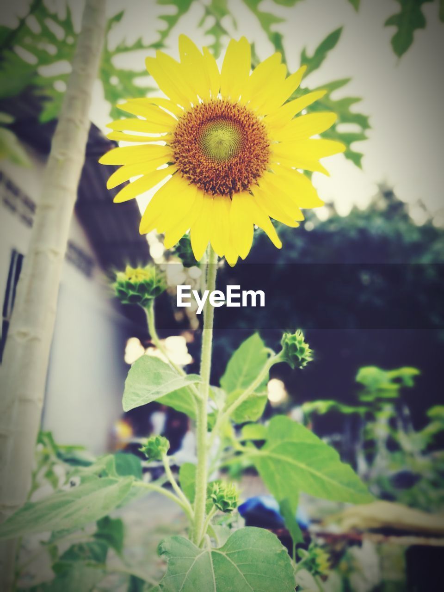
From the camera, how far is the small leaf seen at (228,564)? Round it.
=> Approx. 0.30 metres
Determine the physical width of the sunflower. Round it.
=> Approx. 0.16 metres
